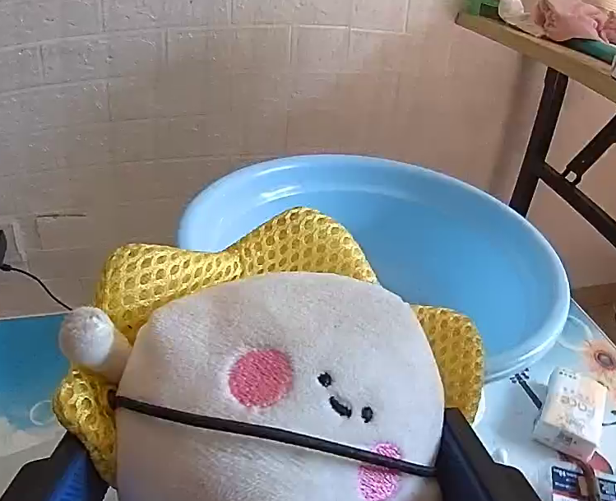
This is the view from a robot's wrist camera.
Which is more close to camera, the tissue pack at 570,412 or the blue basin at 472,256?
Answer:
The tissue pack is closer to the camera.
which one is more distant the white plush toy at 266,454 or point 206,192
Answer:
I think point 206,192.
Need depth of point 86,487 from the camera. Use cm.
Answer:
Roughly 8.6 cm from the viewpoint.
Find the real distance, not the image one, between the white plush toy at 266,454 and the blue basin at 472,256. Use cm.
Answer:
They're about 33.9 cm apart.
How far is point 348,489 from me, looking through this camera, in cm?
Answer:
8.4 cm, roughly.
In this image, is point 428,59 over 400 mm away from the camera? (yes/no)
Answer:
Yes
